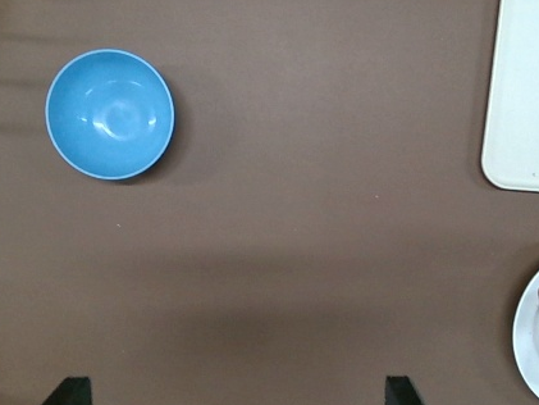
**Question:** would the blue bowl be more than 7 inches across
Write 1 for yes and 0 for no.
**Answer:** 0

